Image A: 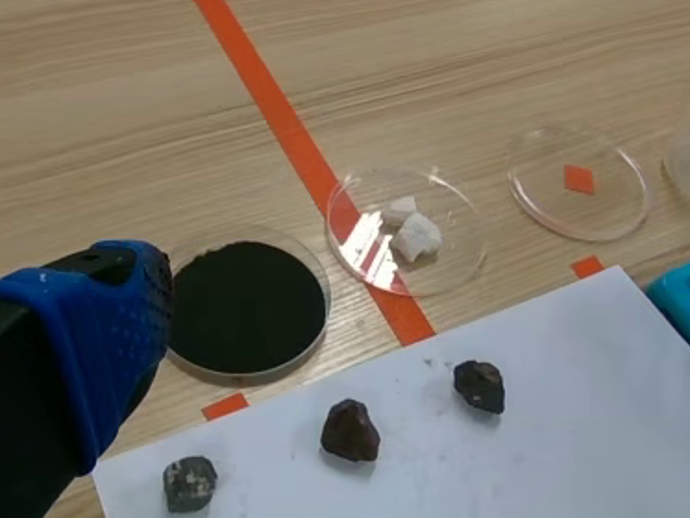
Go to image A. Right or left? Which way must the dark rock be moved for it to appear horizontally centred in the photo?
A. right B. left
A
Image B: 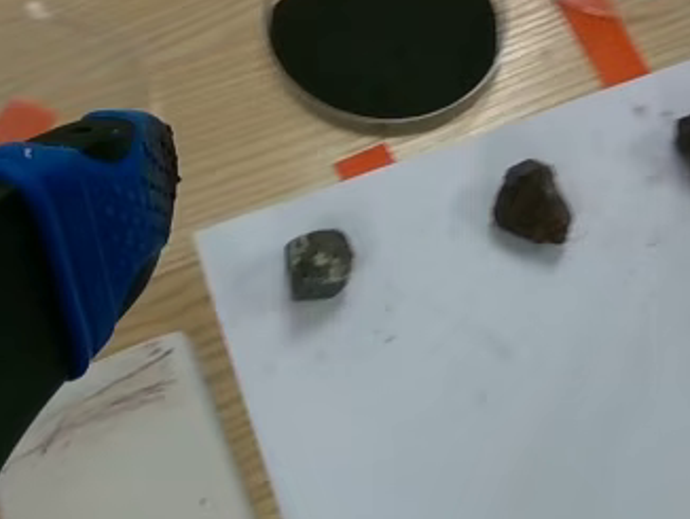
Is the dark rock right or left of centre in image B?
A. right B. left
A
